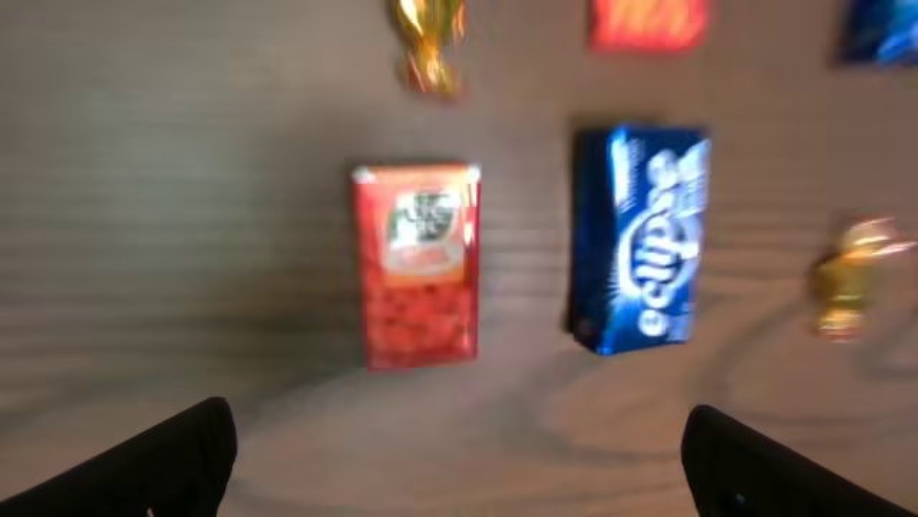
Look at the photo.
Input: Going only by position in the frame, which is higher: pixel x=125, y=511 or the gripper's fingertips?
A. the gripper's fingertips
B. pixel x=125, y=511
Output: A. the gripper's fingertips
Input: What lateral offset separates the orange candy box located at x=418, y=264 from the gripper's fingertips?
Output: 1.4 cm left
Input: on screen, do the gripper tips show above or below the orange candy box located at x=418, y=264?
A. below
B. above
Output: A. below
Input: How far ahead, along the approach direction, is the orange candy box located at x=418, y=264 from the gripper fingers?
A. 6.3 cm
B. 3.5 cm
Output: A. 6.3 cm
